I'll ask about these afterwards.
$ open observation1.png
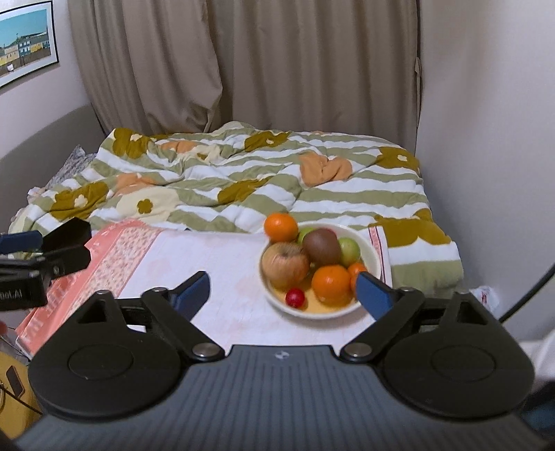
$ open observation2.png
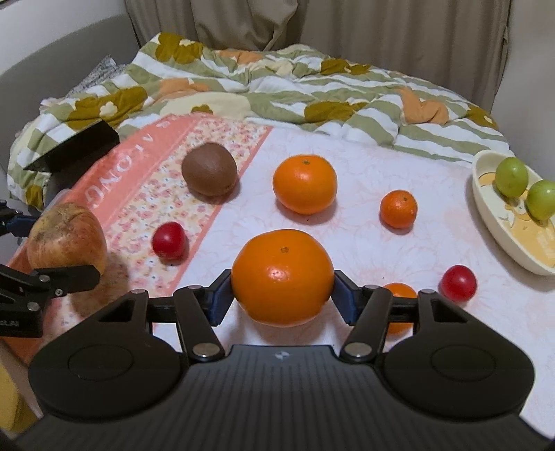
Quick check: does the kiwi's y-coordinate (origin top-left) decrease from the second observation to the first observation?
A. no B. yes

A. no

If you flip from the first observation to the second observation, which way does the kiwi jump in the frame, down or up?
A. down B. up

B. up

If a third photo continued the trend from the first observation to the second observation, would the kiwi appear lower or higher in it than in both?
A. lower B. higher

B. higher

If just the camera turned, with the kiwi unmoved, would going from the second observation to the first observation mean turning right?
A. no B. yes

A. no

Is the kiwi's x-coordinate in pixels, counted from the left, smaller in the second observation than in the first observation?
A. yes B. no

A. yes

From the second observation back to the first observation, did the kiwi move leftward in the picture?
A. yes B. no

B. no

